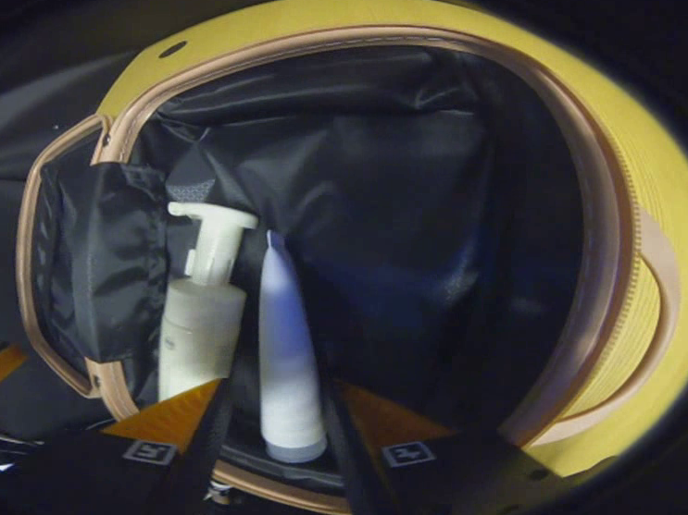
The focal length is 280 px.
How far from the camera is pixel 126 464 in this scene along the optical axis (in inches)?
1.46

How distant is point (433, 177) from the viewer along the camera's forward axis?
154mm

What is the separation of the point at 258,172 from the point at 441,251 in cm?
12.4

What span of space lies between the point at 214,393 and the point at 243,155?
16.7 centimetres

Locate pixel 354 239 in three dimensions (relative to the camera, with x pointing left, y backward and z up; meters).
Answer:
(-0.006, -0.162, 0.012)

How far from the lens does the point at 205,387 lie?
117 mm

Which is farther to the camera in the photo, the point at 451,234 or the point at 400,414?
the point at 451,234

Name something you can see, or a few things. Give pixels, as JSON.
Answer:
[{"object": "pump bottle", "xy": [200, 331]}, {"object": "tube", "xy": [288, 358]}]

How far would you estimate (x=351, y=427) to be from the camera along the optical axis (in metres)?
0.092

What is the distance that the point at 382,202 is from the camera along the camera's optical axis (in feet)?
0.525

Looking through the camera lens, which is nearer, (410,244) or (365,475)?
(365,475)

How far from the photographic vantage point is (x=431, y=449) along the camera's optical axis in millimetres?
68

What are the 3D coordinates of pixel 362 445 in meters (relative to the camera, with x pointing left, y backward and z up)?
(-0.012, -0.077, -0.072)

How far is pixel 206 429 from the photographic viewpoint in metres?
0.079

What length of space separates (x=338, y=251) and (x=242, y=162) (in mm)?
93

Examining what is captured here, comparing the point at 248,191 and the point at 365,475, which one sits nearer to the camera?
the point at 365,475

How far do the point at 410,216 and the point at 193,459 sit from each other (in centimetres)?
16.7

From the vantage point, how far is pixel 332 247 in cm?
16.4
